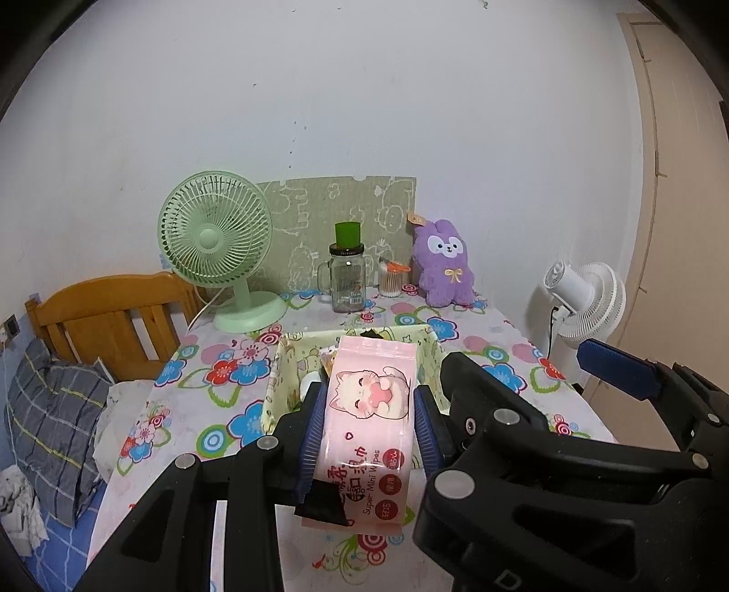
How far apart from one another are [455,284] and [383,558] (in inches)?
21.43

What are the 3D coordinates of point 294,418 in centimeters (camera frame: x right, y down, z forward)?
(-2.4, 3.4, 8.8)

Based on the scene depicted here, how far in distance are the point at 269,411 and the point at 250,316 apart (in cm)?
36.3

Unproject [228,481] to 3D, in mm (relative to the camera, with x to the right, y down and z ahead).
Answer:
(-38, 45, 60)

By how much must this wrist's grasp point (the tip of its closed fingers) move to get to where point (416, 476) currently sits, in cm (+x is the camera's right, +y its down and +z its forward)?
(5.4, 13.9, 14.0)

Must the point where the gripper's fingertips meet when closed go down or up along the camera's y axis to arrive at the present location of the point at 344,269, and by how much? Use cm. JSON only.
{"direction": "up", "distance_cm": 13.2}

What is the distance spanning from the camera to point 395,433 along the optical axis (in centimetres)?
10.7

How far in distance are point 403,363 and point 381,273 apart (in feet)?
1.782

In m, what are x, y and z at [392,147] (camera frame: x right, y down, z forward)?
(0.060, -0.407, 0.577)

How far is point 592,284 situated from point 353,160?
0.770 m

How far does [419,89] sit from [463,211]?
0.347 m

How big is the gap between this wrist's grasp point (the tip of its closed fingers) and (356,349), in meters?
0.021

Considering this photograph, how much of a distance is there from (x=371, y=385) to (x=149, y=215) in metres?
0.761

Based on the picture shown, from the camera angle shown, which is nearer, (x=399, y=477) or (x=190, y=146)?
(x=399, y=477)

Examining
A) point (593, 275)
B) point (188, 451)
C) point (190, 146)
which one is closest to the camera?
point (188, 451)

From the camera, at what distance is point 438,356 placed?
31.6 centimetres

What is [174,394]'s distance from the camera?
0.367 meters

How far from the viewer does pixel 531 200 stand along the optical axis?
2.248 ft

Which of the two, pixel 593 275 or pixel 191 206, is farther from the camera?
pixel 593 275

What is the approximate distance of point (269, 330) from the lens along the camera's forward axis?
54.4 centimetres

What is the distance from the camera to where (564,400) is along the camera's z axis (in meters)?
0.346

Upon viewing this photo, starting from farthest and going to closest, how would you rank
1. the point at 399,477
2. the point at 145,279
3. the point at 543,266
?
1. the point at 543,266
2. the point at 145,279
3. the point at 399,477

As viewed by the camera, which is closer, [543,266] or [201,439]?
[201,439]

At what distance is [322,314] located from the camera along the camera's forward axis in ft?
1.959

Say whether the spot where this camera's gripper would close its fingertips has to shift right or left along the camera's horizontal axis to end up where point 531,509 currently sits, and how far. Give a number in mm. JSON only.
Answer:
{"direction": "right", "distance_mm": 31}

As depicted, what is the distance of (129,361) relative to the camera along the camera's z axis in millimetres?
679

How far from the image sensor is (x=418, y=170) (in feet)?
2.008
